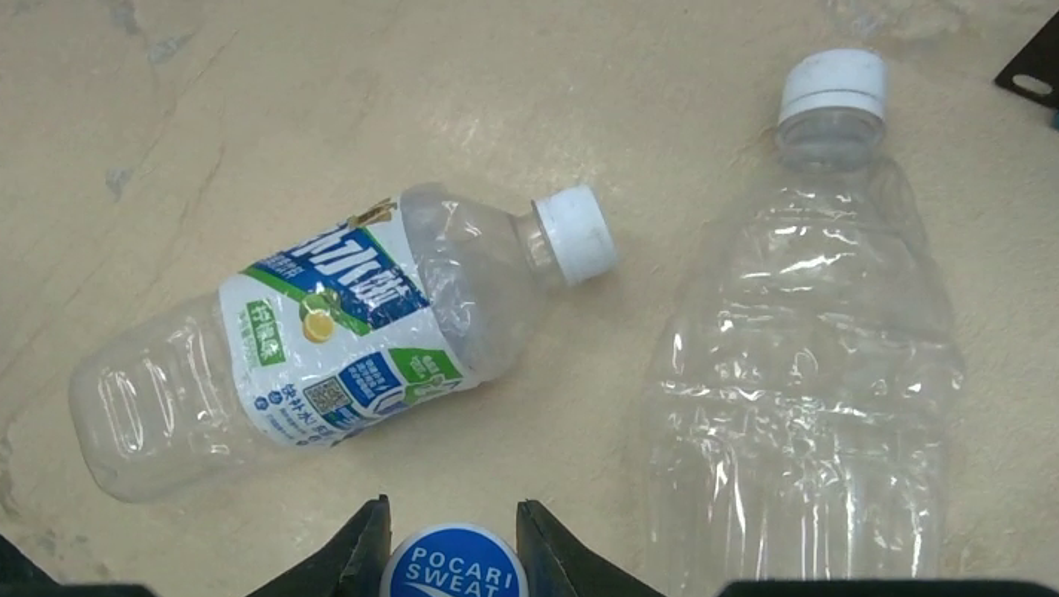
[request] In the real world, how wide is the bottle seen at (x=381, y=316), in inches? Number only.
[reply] 2.5
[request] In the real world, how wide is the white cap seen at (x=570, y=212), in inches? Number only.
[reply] 0.7
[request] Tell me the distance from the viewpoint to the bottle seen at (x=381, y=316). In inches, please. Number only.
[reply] 7.8
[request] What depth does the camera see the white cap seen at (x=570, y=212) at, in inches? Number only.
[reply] 8.1
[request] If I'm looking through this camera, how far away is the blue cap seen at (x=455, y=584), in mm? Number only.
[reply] 110
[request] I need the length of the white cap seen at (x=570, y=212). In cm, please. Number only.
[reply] 2.9
